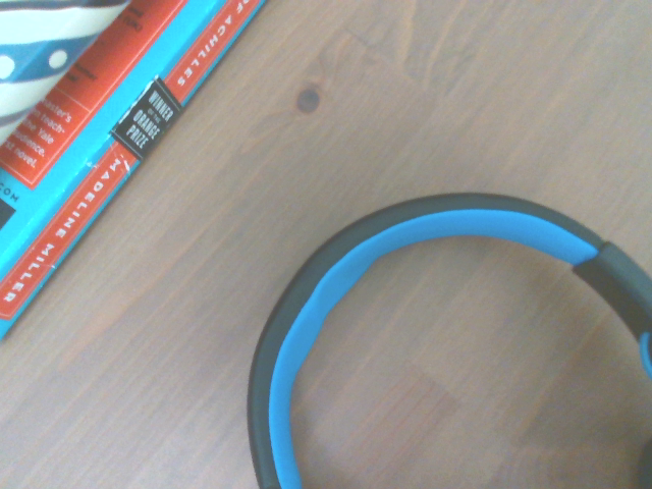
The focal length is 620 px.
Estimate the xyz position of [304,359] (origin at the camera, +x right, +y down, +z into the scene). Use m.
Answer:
(-0.007, 0.038, 0.198)

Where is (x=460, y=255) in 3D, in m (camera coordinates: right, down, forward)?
(0.047, 0.006, 0.215)

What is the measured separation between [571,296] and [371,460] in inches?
3.46

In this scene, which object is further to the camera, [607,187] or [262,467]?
[607,187]

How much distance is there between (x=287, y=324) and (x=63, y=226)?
0.077 meters

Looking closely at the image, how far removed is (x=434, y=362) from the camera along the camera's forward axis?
209mm

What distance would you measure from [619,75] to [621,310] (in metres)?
0.096

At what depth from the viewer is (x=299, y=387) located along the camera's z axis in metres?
0.206

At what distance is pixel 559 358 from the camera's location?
21.1 centimetres

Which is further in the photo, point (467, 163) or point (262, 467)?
point (467, 163)

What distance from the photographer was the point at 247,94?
22.3 centimetres

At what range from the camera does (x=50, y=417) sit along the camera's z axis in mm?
203

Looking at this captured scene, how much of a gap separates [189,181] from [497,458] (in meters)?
0.140

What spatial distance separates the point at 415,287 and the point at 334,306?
29mm

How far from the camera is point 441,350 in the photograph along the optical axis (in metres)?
0.210

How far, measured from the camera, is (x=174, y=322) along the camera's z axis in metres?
0.210

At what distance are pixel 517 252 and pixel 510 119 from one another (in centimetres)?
4.9

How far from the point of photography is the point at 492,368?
0.687 ft

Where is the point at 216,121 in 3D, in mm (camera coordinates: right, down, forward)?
(-40, -42, 221)

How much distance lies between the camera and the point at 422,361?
0.685 feet
